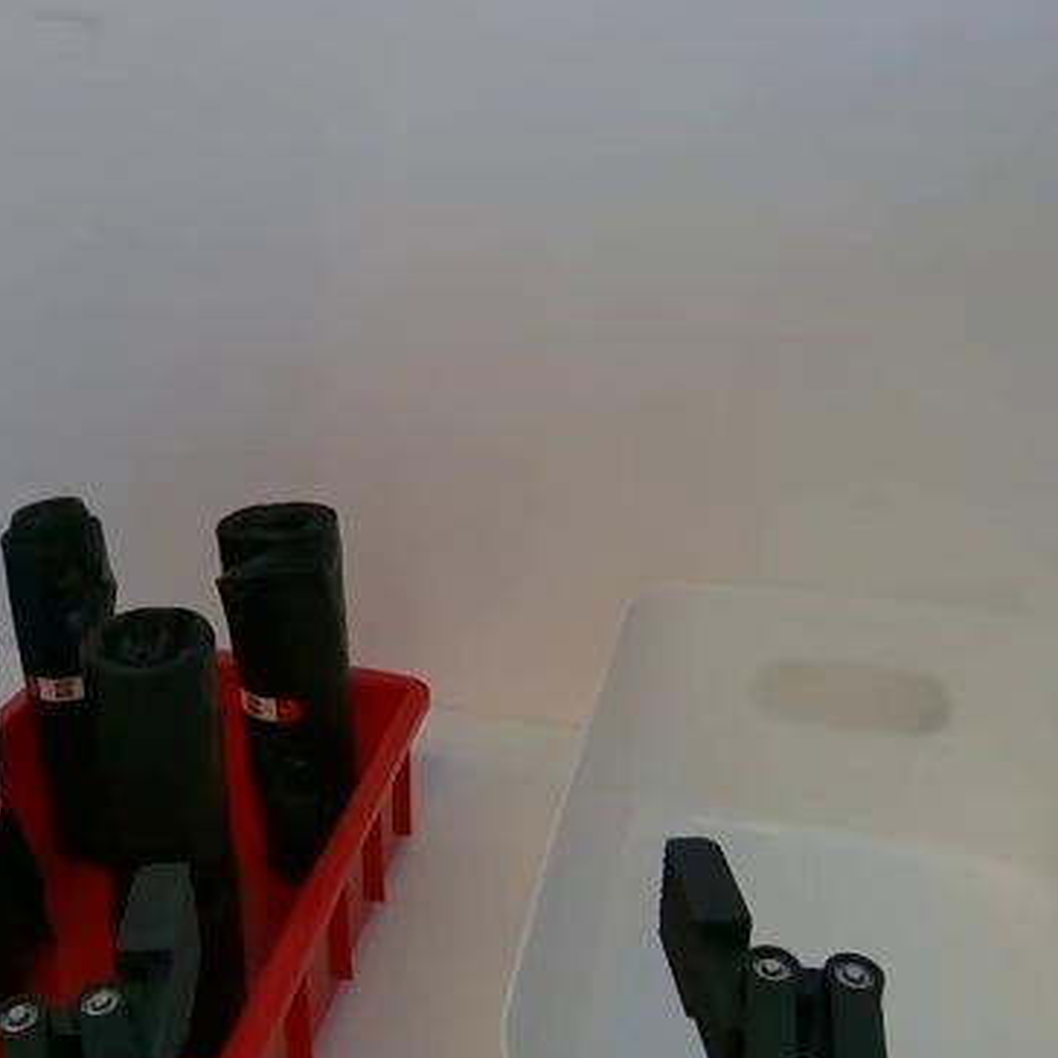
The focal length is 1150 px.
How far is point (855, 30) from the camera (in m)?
0.455
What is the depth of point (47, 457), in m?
0.640
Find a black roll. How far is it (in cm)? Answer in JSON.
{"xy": [280, 550], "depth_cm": 42.7}
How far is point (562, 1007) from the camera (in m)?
0.365
